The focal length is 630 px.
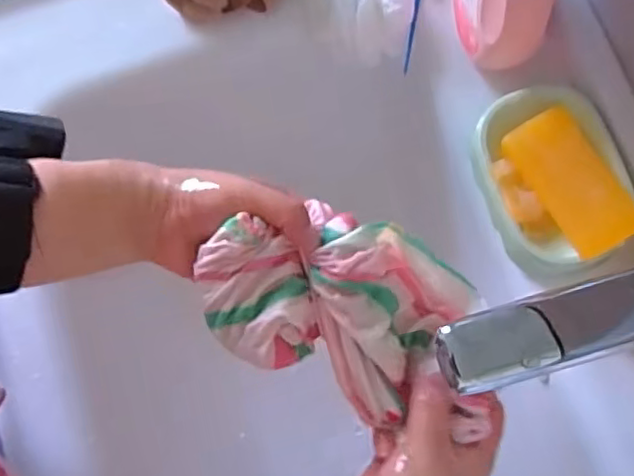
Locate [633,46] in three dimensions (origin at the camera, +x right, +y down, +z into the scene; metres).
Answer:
(0.232, -0.140, 0.457)

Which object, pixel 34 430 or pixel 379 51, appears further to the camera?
pixel 379 51

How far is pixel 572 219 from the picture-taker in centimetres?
42.5

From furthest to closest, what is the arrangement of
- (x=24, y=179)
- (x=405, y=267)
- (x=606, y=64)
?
(x=606, y=64)
(x=405, y=267)
(x=24, y=179)

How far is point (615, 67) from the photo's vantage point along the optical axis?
1.536 feet

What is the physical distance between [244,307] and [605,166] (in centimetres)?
25.7

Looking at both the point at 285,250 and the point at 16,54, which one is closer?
the point at 285,250

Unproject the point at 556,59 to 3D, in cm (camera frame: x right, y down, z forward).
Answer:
(18.8, -14.0, 49.3)

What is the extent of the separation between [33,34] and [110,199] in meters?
0.228

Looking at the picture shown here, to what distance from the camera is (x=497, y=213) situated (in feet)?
1.428

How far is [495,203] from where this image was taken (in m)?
0.436

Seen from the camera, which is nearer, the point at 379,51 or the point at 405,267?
the point at 405,267

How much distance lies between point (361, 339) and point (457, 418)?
0.262 feet

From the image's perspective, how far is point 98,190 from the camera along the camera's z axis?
396 millimetres

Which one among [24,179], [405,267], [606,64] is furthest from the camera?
[606,64]

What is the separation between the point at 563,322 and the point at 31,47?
19.53 inches

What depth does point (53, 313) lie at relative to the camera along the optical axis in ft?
1.681

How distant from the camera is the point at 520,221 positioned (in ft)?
1.393

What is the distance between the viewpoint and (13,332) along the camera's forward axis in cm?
46.9

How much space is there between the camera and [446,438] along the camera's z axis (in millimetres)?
394

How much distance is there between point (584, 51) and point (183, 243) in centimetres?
33.3

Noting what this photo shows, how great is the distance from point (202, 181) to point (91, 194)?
0.066 metres

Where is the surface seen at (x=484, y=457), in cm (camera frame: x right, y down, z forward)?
(10.8, 14.2, 40.0)
